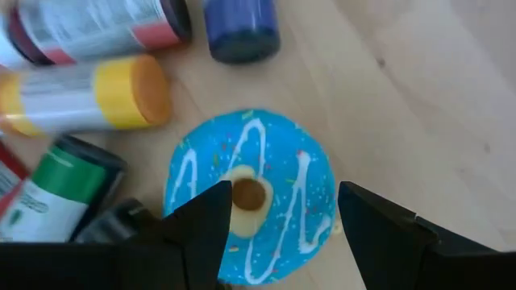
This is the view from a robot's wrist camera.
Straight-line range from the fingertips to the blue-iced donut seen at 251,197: 2cm.
